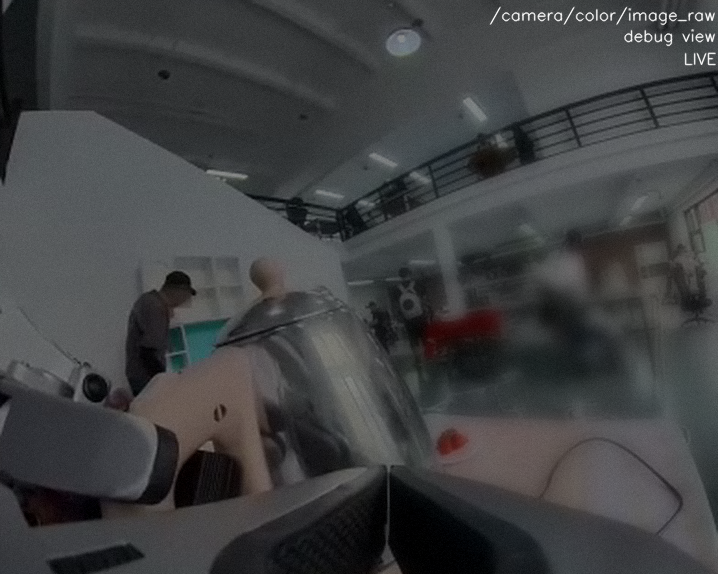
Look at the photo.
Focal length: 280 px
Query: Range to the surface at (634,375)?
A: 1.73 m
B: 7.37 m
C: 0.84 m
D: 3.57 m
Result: A
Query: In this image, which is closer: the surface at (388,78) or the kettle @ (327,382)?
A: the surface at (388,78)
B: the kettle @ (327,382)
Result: B
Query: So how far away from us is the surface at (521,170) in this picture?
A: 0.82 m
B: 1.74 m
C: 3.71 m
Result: C
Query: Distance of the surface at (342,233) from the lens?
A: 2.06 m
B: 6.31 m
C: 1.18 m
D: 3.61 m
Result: B
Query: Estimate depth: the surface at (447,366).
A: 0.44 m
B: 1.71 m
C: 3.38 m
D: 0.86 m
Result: C
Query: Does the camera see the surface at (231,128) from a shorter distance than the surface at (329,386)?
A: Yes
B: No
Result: B
